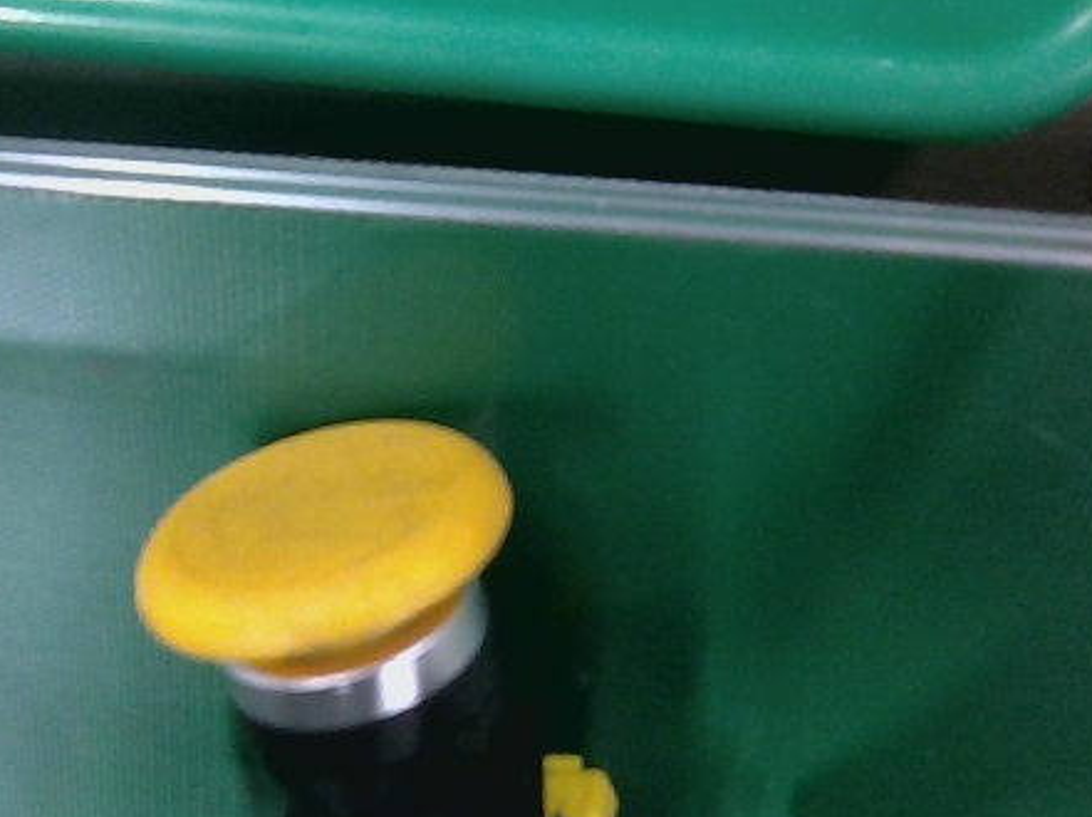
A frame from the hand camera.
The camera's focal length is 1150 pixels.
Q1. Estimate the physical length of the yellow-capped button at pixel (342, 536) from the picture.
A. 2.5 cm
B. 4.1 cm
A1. B

